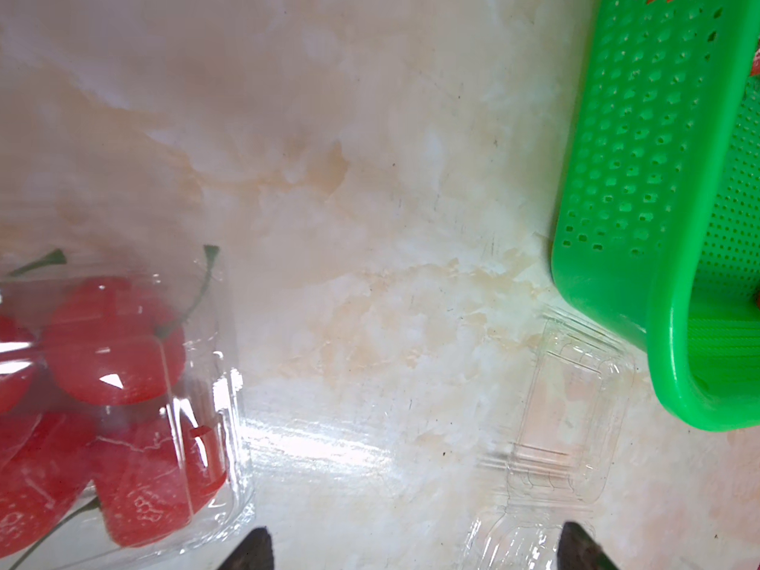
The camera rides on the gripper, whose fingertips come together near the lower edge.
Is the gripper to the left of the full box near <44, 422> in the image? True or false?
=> false
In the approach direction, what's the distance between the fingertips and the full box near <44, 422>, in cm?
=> 3.4
